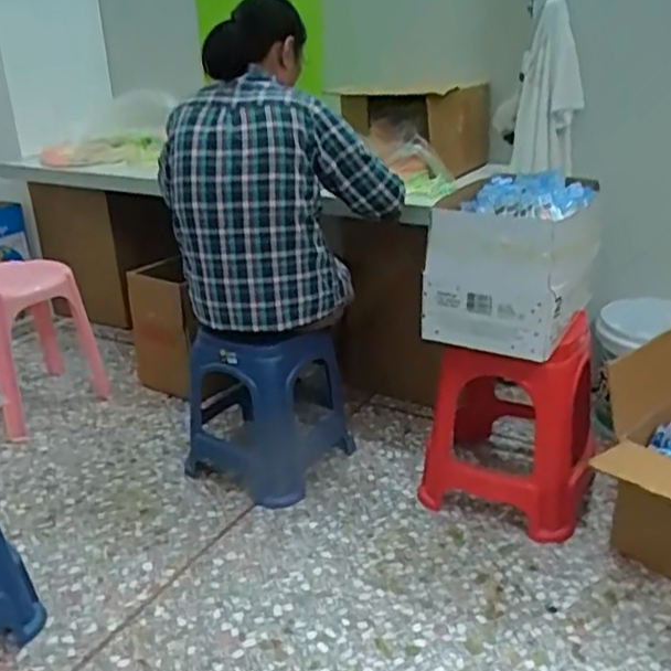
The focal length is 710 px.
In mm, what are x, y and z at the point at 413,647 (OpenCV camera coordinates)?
(148, 595, 1363)

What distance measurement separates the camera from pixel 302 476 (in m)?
1.871

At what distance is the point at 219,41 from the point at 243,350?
0.715 m

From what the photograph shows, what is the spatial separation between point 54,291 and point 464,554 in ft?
4.595

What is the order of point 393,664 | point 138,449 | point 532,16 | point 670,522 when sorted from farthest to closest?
point 138,449
point 532,16
point 670,522
point 393,664

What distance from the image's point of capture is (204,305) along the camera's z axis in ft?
5.488

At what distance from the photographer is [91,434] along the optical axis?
2.084m

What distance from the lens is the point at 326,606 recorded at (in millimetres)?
1473

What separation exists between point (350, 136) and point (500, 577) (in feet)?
3.339

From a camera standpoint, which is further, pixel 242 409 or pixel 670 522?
pixel 242 409

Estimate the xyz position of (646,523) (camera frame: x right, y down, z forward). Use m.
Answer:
(0.661, 0.400, 1.519)

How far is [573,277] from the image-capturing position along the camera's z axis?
1.430m

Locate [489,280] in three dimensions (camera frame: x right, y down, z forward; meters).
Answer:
(0.305, -0.108, 1.416)

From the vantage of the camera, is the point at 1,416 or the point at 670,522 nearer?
the point at 670,522

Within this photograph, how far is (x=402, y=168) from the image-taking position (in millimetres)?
2060

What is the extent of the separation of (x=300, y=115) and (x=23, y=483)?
1.185 m

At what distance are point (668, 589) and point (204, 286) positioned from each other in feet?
3.889

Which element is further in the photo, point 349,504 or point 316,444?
point 316,444

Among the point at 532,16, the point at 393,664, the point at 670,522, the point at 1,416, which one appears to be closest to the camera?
the point at 393,664

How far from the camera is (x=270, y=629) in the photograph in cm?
141.6

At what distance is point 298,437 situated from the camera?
6.398 ft

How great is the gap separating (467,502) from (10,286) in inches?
57.03

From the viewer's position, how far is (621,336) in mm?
2019
